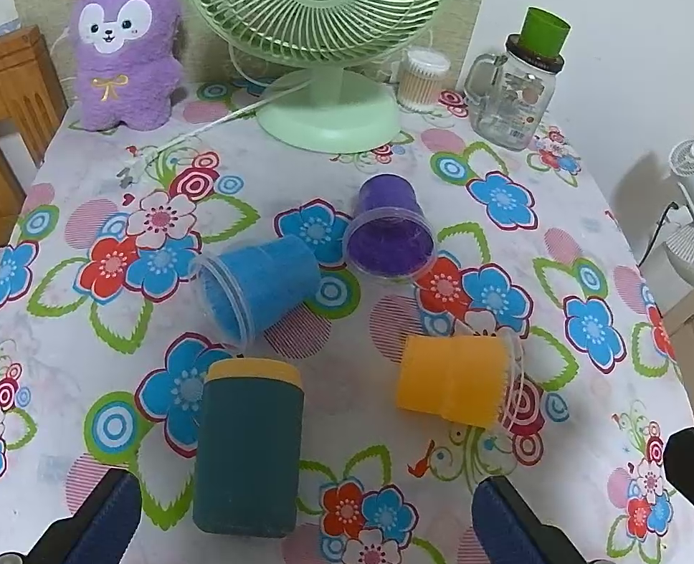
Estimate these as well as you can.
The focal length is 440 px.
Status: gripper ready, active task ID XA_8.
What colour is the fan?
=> The fan is light green.
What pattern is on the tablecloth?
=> The tablecloth has a pattern of flowers, leaves and circles.
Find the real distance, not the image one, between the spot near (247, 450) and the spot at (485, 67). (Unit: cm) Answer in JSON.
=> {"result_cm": 53.3}
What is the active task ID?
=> The active task ID is XA_8.
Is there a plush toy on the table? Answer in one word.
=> Yes
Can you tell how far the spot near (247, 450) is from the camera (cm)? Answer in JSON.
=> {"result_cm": 24.3}
